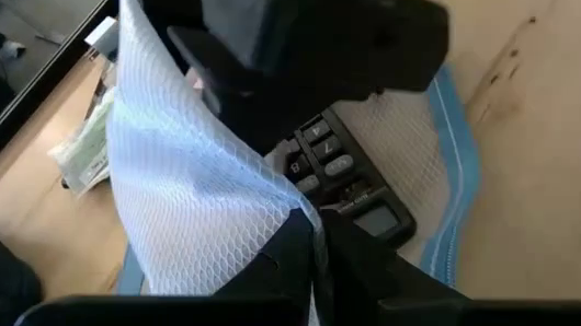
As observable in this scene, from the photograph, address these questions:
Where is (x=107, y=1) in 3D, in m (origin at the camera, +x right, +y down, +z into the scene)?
(-0.260, -0.230, 0.496)

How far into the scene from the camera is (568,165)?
18.0 centimetres

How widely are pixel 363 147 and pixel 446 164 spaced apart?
4.8cm

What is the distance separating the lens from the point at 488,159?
19.7 cm

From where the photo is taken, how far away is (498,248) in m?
0.175

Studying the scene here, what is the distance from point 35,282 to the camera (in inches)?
11.76

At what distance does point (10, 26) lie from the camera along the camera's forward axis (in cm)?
296.6

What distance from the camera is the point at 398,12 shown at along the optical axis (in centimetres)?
8.3

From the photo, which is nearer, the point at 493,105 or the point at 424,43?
the point at 424,43

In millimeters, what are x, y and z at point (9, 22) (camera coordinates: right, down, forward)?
(-2409, -1206, 2960)

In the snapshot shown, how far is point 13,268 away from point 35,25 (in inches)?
142.24

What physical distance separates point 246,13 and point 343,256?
54mm

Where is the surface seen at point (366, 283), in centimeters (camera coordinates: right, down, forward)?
(1.3, 2.1, 6.3)

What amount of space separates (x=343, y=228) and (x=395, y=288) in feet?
0.098

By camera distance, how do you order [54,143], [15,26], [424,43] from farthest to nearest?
1. [15,26]
2. [54,143]
3. [424,43]

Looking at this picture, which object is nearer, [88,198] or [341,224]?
[341,224]

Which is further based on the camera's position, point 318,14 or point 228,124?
point 228,124

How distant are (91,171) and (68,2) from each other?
135.45 inches

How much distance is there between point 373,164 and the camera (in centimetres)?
19.3

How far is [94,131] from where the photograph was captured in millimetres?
340

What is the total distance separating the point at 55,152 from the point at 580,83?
1.417 feet

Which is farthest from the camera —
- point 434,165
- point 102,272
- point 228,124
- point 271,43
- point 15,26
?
point 15,26

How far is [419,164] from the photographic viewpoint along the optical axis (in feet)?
0.665
